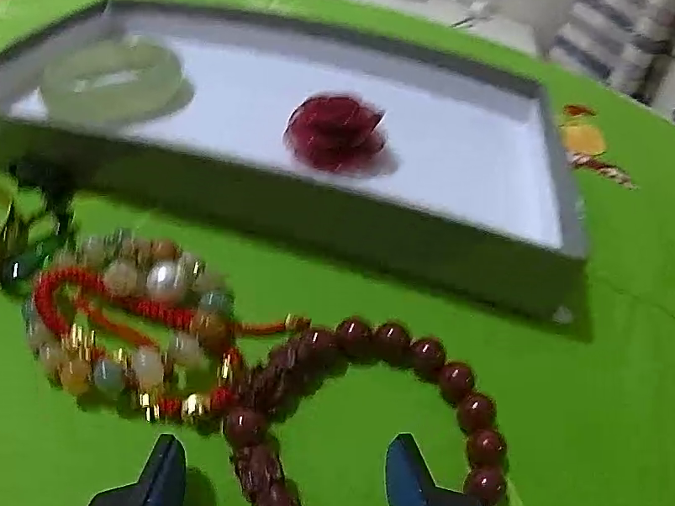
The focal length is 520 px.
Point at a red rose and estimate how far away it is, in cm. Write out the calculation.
Position in the image: (330, 133)
Endpoints: (286, 133), (382, 133)
Span in pixels = 382 − 286 = 96 px
Physical span ≈ 4.3 cm
Distance = focal length × physical span ÷ span in pixels = 520 × 4.3 ÷ 96 = 23.3 cm
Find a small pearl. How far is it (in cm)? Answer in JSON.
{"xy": [166, 281], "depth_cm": 15.7}
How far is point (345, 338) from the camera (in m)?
0.153
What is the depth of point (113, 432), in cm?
13.4
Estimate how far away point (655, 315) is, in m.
0.187
